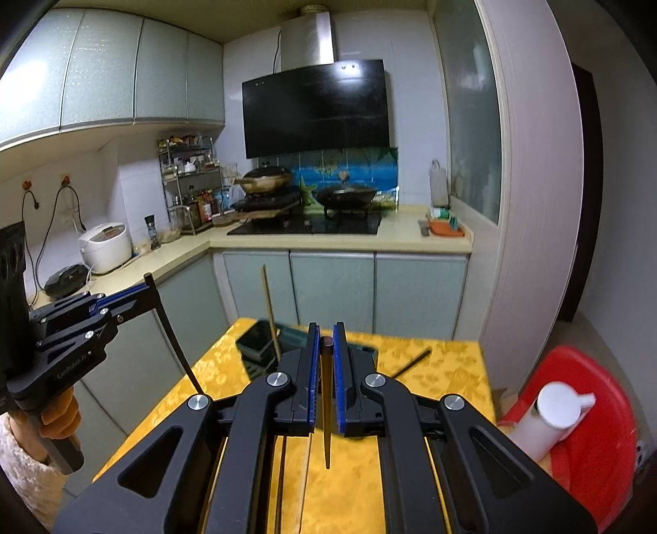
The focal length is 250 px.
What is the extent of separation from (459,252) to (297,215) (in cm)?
90.4

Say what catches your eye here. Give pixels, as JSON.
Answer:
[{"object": "white bottle", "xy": [550, 419]}, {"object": "light wooden chopstick", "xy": [269, 312]}, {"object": "rice cooker", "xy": [106, 247]}, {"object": "dark green utensil holder", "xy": [257, 345]}, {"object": "red chair", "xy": [591, 427]}]

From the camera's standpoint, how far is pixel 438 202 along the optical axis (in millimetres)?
1239

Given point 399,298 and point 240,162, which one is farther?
point 240,162

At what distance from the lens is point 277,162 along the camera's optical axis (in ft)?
4.870

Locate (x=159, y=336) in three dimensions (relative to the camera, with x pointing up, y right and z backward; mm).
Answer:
(-280, -696, -866)

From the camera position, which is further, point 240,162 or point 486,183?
point 240,162

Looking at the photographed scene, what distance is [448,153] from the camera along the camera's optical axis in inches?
47.53

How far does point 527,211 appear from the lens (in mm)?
528

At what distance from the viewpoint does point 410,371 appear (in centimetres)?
48.4

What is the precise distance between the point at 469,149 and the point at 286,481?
1.201m

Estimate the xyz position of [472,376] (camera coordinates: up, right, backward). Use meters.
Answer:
(-0.227, 0.310, -0.435)

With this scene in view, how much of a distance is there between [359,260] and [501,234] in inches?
22.28

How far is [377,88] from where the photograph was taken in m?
1.055

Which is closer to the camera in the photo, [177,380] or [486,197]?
[486,197]

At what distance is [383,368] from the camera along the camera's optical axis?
1.652ft

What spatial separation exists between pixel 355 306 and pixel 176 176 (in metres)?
1.180

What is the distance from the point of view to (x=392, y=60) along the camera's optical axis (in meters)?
1.053
